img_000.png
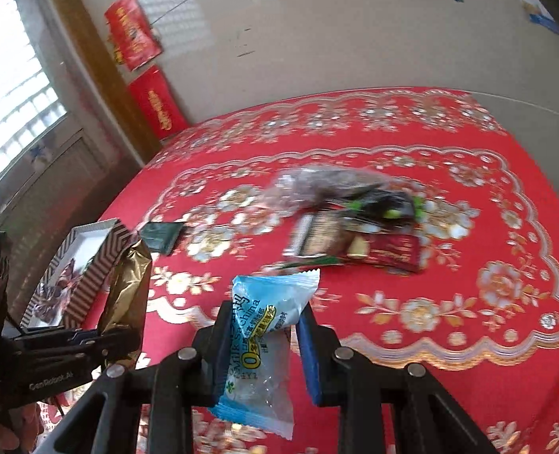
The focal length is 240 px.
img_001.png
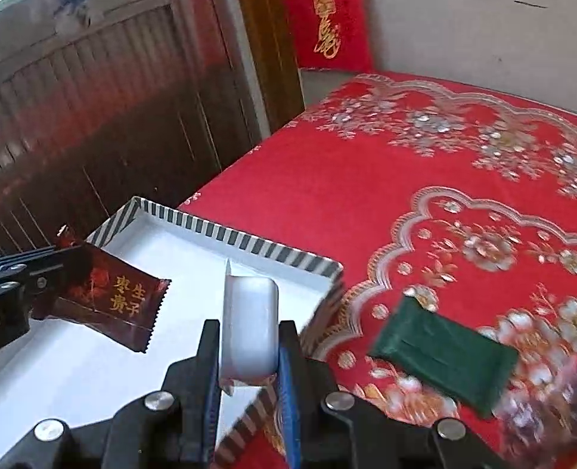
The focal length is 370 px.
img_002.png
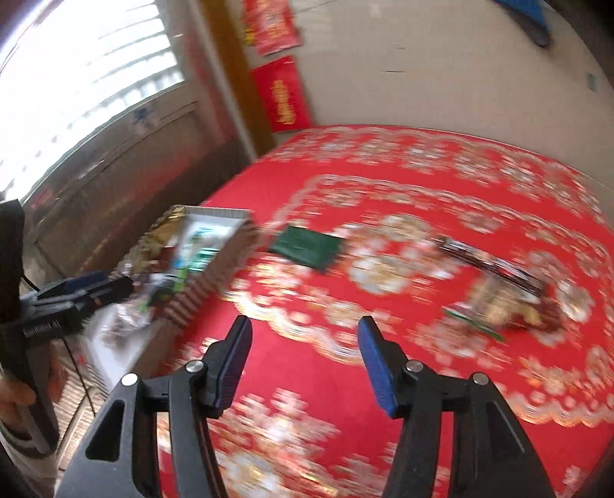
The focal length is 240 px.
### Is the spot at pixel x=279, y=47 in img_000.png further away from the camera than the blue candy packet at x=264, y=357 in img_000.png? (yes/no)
yes

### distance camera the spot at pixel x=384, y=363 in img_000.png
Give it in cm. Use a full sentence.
The spot at pixel x=384, y=363 in img_000.png sits 13.6 centimeters from the camera.

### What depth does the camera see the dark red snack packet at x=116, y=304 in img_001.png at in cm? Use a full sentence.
The distance from the camera to the dark red snack packet at x=116, y=304 in img_001.png is 18.2 centimeters.

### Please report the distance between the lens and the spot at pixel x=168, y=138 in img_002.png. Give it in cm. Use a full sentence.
The spot at pixel x=168, y=138 in img_002.png appears at a camera distance of 52.1 centimeters.

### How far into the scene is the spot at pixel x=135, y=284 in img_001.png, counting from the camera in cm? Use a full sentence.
The spot at pixel x=135, y=284 in img_001.png has a depth from the camera of 19.3 centimeters.

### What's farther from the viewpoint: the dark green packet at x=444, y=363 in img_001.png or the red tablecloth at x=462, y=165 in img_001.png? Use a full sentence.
Between the dark green packet at x=444, y=363 in img_001.png and the red tablecloth at x=462, y=165 in img_001.png, the one lying at greater depth is the red tablecloth.

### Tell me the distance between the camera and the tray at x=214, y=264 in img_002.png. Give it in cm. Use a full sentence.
The z-distance from the camera to the tray at x=214, y=264 in img_002.png is 27.3 centimeters.

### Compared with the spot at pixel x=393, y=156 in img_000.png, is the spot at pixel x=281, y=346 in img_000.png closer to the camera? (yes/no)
yes

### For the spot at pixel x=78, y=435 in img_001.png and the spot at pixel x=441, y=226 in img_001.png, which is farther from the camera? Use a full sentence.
Between the spot at pixel x=78, y=435 in img_001.png and the spot at pixel x=441, y=226 in img_001.png, the more distant from the lens is the spot at pixel x=441, y=226 in img_001.png.

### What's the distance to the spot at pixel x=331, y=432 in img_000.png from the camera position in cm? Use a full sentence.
The spot at pixel x=331, y=432 in img_000.png sits 11.2 centimeters from the camera.

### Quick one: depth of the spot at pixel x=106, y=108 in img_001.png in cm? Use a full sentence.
The photo places the spot at pixel x=106, y=108 in img_001.png at a depth of 47.7 centimeters.

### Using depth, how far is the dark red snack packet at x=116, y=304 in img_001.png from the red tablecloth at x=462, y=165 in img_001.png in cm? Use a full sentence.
The dark red snack packet at x=116, y=304 in img_001.png and the red tablecloth at x=462, y=165 in img_001.png sit about 35.2 centimeters from each other.

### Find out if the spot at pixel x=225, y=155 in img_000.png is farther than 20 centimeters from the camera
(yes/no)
yes

